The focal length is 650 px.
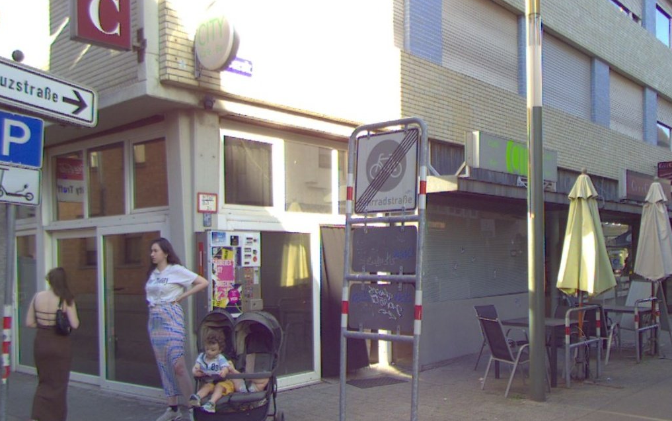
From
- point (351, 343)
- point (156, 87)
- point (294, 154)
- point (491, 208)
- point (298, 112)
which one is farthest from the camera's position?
point (294, 154)

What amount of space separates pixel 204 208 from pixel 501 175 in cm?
607

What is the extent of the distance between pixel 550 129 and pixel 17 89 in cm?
975

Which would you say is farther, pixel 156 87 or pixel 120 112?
pixel 120 112

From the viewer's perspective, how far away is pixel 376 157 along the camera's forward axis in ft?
16.3

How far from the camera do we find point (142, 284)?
21.0 feet

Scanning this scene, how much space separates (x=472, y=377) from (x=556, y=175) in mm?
6170

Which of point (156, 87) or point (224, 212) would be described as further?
point (224, 212)

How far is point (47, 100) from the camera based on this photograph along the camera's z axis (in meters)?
5.97

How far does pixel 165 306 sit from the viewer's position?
632 centimetres

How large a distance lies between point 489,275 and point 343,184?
20.4ft

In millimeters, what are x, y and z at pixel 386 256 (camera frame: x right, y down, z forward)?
(379, 330, 4793)

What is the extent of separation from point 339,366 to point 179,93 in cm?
395

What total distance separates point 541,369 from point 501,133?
338cm

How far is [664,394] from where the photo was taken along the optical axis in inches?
277

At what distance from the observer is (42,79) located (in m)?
5.95

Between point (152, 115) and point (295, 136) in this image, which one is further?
point (295, 136)

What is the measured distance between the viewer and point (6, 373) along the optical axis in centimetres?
909

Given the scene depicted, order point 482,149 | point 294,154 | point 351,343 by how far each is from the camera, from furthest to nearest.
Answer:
point 294,154
point 482,149
point 351,343

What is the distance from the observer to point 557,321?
25.9ft

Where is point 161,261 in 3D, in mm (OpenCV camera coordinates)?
(-1695, 480, 6446)

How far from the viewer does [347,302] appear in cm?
495

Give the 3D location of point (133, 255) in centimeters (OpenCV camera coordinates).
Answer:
(-237, 52, 778)
